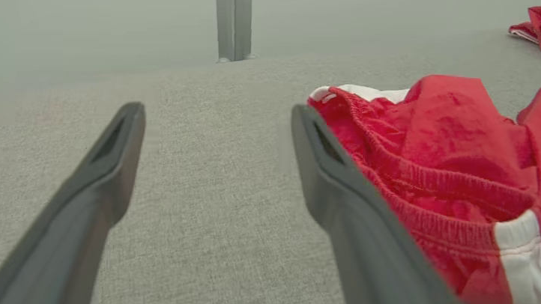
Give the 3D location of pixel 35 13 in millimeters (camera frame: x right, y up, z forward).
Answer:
(-445, 259, 602)

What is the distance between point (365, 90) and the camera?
364mm

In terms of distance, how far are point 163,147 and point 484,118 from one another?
245mm

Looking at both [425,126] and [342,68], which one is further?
[342,68]

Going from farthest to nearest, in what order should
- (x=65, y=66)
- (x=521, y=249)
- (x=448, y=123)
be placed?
(x=65, y=66) → (x=448, y=123) → (x=521, y=249)

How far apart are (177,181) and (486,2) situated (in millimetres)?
994

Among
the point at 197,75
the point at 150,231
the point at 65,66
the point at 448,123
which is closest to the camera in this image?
the point at 150,231

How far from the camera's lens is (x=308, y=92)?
0.409m

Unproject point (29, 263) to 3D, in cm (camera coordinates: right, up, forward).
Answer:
(-4.0, -1.9, 5.7)

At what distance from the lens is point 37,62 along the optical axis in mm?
655

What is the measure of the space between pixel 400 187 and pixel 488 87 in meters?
0.253

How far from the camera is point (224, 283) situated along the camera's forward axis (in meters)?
0.234

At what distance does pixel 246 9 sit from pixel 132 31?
0.246 meters

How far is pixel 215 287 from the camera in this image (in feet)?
0.759

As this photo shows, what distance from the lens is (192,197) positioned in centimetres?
28.1

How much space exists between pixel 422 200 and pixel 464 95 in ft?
0.292

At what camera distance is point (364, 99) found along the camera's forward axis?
1.068 feet

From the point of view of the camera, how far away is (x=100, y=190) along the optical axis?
73 mm

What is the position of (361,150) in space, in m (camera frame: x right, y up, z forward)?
(0.067, 0.003, 0.293)

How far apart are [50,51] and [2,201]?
508 millimetres

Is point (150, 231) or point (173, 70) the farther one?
point (173, 70)

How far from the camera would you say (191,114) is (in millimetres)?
367
